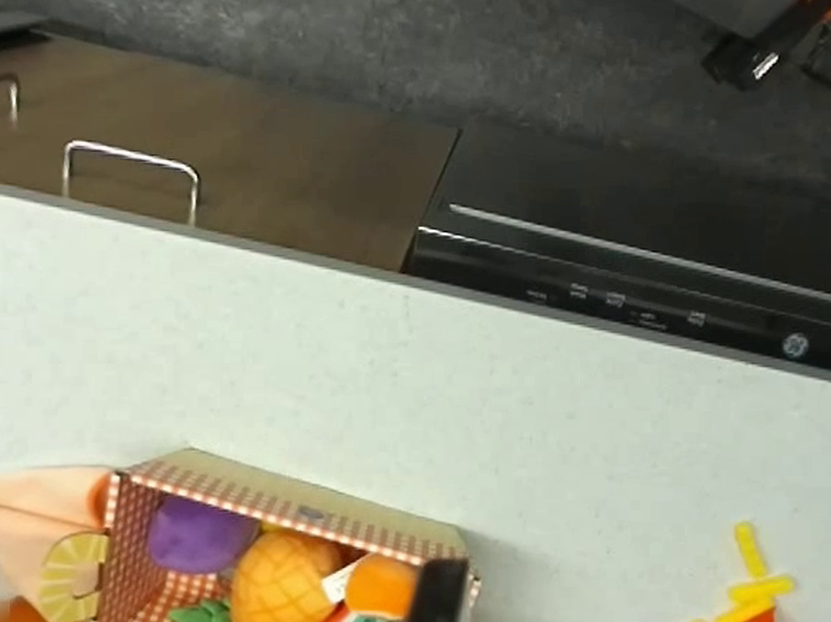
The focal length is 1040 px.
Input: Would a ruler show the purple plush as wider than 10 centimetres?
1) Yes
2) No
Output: 2
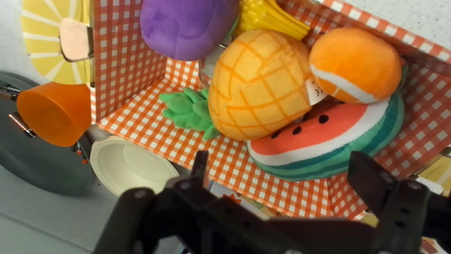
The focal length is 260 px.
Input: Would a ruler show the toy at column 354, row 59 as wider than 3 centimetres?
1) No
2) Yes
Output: 2
